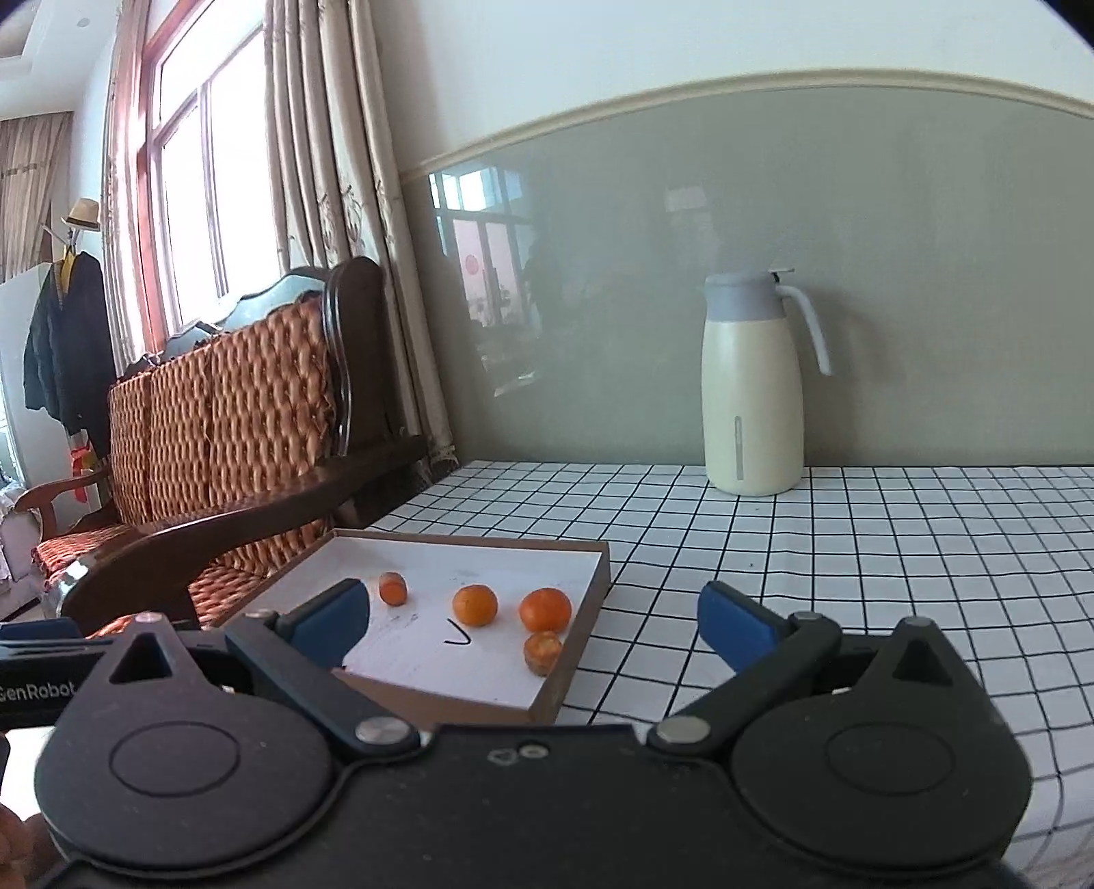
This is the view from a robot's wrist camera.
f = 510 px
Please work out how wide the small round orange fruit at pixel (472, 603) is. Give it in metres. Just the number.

0.040

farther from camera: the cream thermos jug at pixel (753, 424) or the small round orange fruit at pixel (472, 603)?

cream thermos jug

